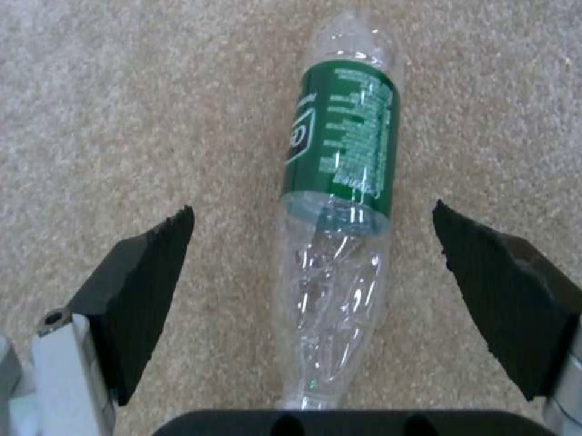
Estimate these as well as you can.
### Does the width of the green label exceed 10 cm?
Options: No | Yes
No

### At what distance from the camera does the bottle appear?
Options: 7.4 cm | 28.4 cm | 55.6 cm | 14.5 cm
14.5 cm

